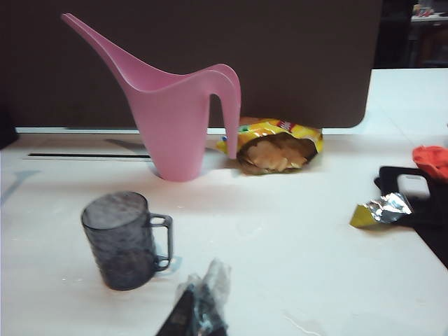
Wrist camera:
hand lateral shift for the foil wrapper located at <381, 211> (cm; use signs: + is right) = 23
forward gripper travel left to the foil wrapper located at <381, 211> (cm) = 31
